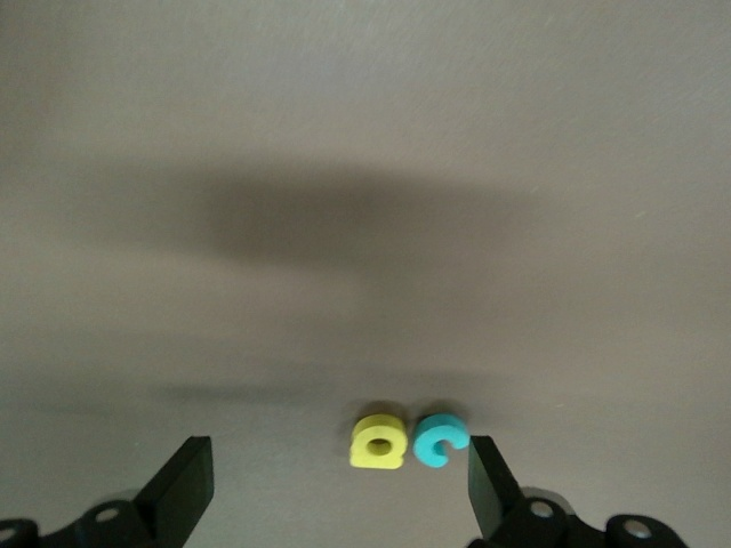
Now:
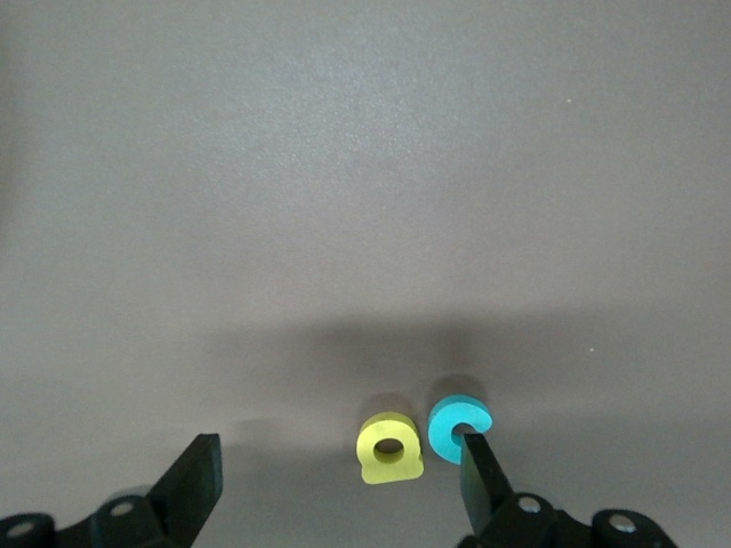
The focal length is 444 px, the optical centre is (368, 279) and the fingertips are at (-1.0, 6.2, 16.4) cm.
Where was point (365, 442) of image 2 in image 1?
[358, 438]
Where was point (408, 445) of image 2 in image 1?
[396, 445]
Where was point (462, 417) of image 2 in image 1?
[444, 436]
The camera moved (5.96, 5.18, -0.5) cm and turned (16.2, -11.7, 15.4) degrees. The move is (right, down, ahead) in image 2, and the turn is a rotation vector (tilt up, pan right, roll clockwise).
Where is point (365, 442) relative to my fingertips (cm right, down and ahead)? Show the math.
Same point in image 1: (358, 438)
Lens distortion: small
With the camera's turn undone = (358, 438) rotated by (-16.2, 11.7, -15.4) degrees = (526, 589)
Shift in x = 526 − 365 = 161 px
Pixels from centre = 526 − 368 = 158 px
Depth = (focal length × move right − pixels from centre × move ahead) ÷ shift = (444 × 5.96 − 158 × (-0.5)) ÷ 161 = (2646.24 − (-79)) ÷ 161 = 2725.24 ÷ 161 = 16.9 cm
Right of the camera = (x − centre x) × depth ÷ focal length = (365 − 368) × 16.9 ÷ 444 = -0.1 cm
Down from the camera = (y − centre y) × depth ÷ focal length = (442 − 279) × 16.9 ÷ 444 = 6.2 cm
Offset = (right, down, depth) − fingertips = (-0.1, 6.2, 16.9) − (-1.0, 6.2, 16.4) = (0.9, 0.0, 0.5) cm
Is that point where the fingertips would close? maybe
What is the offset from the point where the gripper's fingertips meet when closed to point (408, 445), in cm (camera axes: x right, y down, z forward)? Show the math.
Same point in image 1: (396, 445)
Lens distortion: small
With the camera's turn undone = (396, 445) rotated by (-16.2, 11.7, -15.4) degrees = (575, 591)
Shift in x = 575 − 408 = 167 px
Pixels from centre = 575 − 368 = 207 px
Depth = (focal length × move right − pixels from centre × move ahead) ÷ shift = (444 × 5.96 − 207 × (-0.5)) ÷ 167 = (2646.24 − (-103.5)) ÷ 167 = 2749.74 ÷ 167 = 16.5 cm
Right of the camera = (x − centre x) × depth ÷ focal length = (408 − 368) × 16.5 ÷ 444 = 1.5 cm
Down from the camera = (y − centre y) × depth ÷ focal length = (445 − 279) × 16.5 ÷ 444 = 6.2 cm
Offset = (right, down, depth) − fingertips = (1.5, 6.2, 16.5) − (-1.0, 6.2, 16.4) = (2.5, 0.0, 0.1) cm
Is that point where the fingertips would close? maybe
